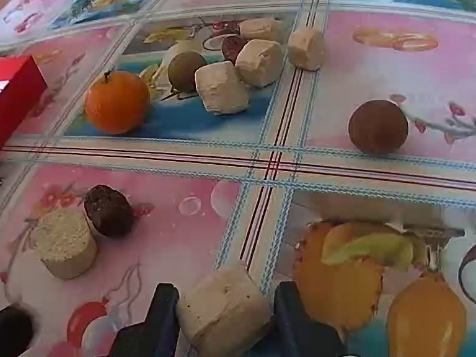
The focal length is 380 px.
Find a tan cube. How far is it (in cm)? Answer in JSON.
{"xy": [225, 314], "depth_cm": 10.4}
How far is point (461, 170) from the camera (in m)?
0.142
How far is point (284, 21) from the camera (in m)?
0.238
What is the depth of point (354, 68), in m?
0.195
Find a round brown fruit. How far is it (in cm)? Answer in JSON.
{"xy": [377, 127], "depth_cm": 14.5}
